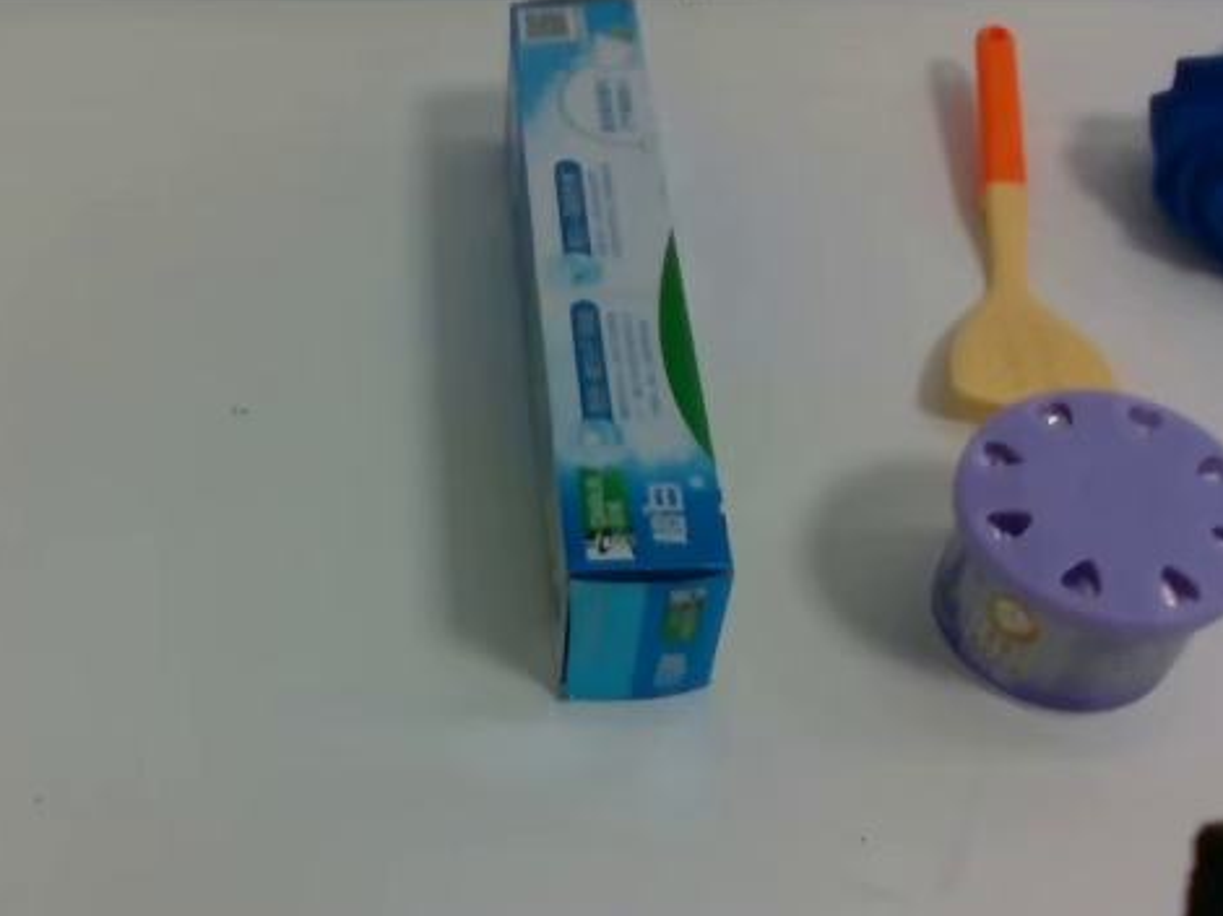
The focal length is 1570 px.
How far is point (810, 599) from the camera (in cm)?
45.4
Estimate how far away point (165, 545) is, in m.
0.464
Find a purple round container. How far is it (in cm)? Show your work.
Location: (1096, 550)
Edge pixels: (963, 661), (1197, 427)
Size in the image = √((1197 − 963)² + (661 − 427)²) = 331 px
Physical size ≈ 8.7 cm
Distance = focal length × physical size / size in the image = 1570 × 8.7 / 331 = 41.3 cm
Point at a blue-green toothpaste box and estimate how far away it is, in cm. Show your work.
Location: (615, 350)
Edge pixels: (535, 354), (693, 339)
Size in the image = √((693 − 535)² + (354 − 339)²) = 159 px
Physical size ≈ 4.5 cm
Distance = focal length × physical size / size in the image = 1570 × 4.5 / 159 = 44.4 cm
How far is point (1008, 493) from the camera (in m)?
0.414
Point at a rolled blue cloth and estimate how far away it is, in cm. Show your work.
Location: (1221, 154)
Edge pixels: (1212, 55), (1212, 258)
Size in the image = 258 − 55 = 203 px
Physical size ≈ 7.0 cm
Distance = focal length × physical size / size in the image = 1570 × 7.0 / 203 = 54.1 cm
